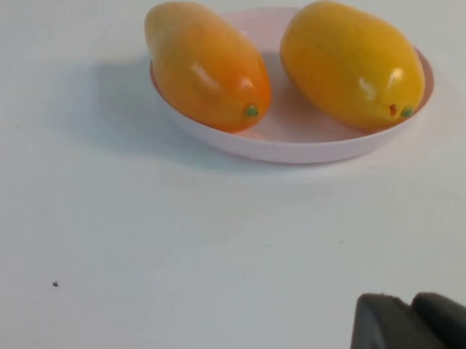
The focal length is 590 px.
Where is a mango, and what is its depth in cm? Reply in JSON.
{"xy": [355, 66], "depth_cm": 33.7}
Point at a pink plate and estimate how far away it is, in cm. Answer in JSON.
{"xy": [294, 133], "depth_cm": 36.9}
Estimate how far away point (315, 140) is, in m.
0.363
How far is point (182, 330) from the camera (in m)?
0.262
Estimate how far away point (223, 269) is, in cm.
28.9
